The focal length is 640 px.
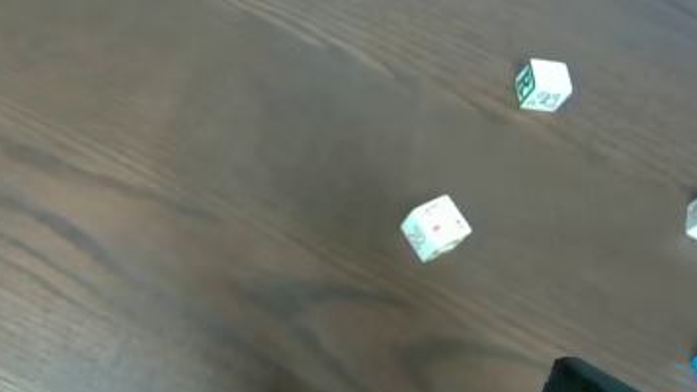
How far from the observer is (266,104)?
487 millimetres

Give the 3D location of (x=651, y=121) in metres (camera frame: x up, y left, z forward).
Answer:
(0.063, -0.250, 0.576)

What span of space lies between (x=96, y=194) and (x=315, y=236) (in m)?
0.154

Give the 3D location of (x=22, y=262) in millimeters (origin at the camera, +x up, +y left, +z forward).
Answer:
(-44, 209, 382)

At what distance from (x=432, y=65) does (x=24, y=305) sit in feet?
1.209

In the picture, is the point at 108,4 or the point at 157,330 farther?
the point at 108,4

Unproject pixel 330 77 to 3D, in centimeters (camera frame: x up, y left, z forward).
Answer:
(9.7, 1.6, 51.5)

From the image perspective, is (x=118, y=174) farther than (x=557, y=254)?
No

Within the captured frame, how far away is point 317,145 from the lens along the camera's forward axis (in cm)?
48.1

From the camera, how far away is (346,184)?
0.471m

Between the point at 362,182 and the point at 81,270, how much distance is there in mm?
208

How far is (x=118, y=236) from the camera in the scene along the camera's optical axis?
16.01 inches

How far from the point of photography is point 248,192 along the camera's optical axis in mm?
448

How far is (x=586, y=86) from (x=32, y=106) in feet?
1.500

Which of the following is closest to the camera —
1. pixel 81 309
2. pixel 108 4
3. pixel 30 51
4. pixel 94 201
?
pixel 81 309

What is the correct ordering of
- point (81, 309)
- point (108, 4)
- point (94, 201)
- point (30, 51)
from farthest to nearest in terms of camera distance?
point (108, 4)
point (30, 51)
point (94, 201)
point (81, 309)

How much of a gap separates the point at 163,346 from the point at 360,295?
0.134m

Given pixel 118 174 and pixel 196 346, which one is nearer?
pixel 196 346

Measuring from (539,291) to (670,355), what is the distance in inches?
3.72

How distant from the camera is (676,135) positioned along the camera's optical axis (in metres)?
0.575

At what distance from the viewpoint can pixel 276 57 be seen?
0.510m

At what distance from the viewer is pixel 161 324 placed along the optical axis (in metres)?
0.389

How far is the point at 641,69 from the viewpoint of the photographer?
1.985 feet
